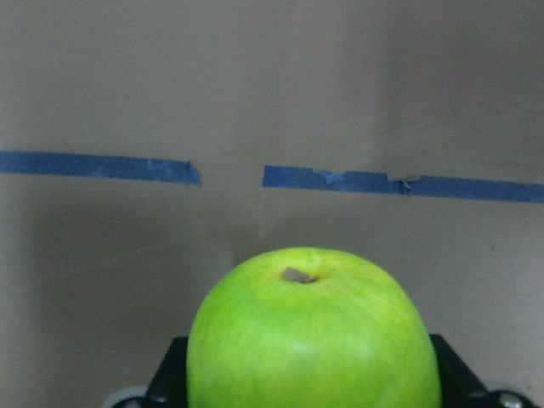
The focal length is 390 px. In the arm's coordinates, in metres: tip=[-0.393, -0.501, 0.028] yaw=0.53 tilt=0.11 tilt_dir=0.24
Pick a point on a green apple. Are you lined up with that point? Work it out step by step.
Green apple: pixel (307, 327)
Spot straight below the gripper: (304, 346)
Offset right in the image ~ -0.003 m
Offset up in the image ~ 0.022 m
Image right, in the arm's axes = (cos(yaw), sin(yaw)) = (cos(0.53), sin(0.53)) = (0.863, 0.506)
Image up, in the arm's axes = (-sin(yaw), cos(yaw)) = (-0.506, 0.863)
Move = offset right * image right + offset up * image up = -0.003 * (0.863, 0.506) + 0.022 * (-0.506, 0.863) = (-0.014, 0.017) m
Target = tip + move = (-0.393, -0.501) + (-0.014, 0.017) = (-0.407, -0.484) m
Distance to move = sqrt((-0.014)**2 + 0.017**2) = 0.022 m
Lined up (within 0.02 m)? 0.022 >= 0.02, so no
